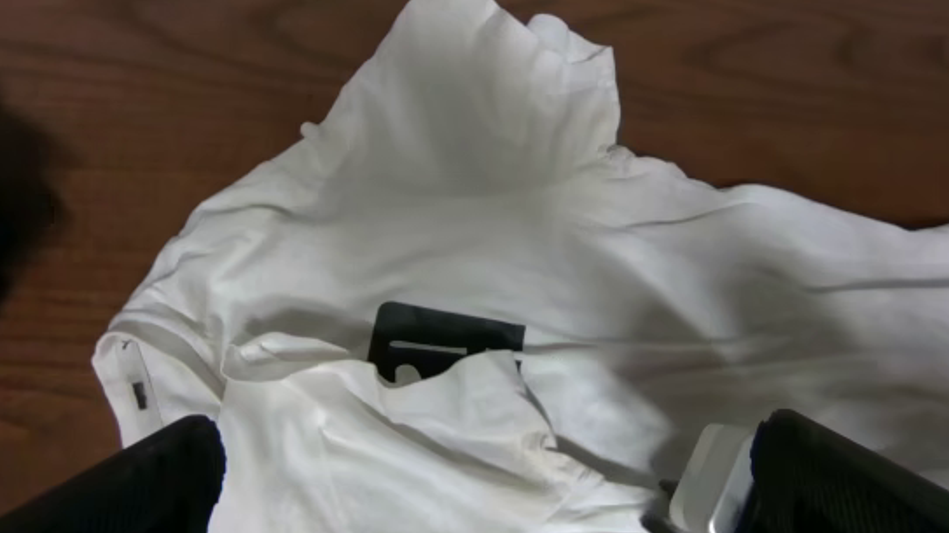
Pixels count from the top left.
<question>So is the white T-shirt at [717, 304] left of the fingers, or right of them?</question>
<answer>right</answer>
<question>What is the projected distance from the fingertips to the white T-shirt at [717, 304] along the approach direction? No need to be exact.</question>
<answer>0.24 m</answer>
